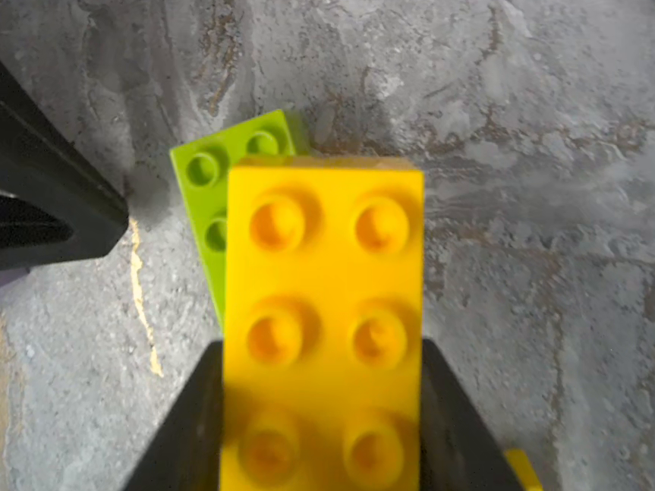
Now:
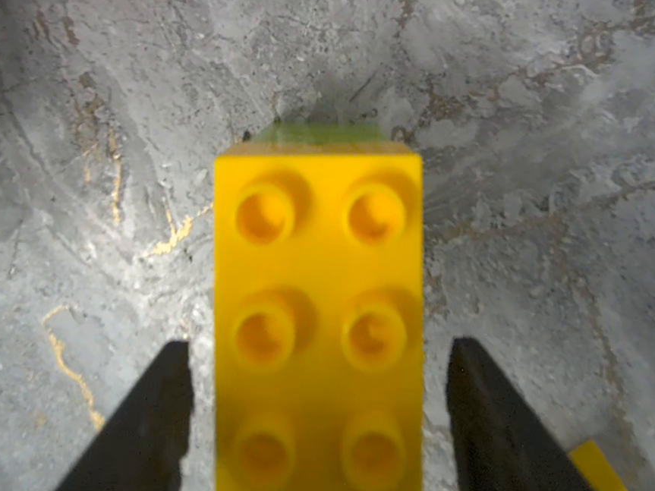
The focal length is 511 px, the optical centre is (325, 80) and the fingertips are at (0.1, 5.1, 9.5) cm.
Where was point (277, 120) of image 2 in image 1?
[361, 89]
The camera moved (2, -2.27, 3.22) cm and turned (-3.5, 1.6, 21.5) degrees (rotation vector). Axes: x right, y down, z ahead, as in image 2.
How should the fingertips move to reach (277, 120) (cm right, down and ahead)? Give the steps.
Match in image 1: (361, 89)
Lens distortion: small
With the camera's turn undone = (361, 89) rotated by (3.5, -1.6, -21.5) degrees = (342, 47)
Disparity in y = 47 - 120 = -73 px
Pixels from centre = 47 - 80 = -33 px
Depth = (focal length * move down - pixels from centre * move ahead) / disparity = (511 * (-2.27) - (-33) * 3.22) / (-73) = (-1159.97 - (-106.26)) / (-73) = -1053.71 / (-73) = 14.4 cm
Right of the camera = (x - centre x) * depth / focal length = (277 - 325) * 14.4 / 511 = -1.4 cm
Down from the camera = (y - centre y) * depth / focal length = (120 - 80) * 14.4 / 511 = 1.1 cm
Offset = (right, down, depth) - fingertips = (-1.4, 1.1, 14.4) - (0.1, 5.1, 9.5) = (-1.5, -4.0, 4.9) cm
Between the fingers? no
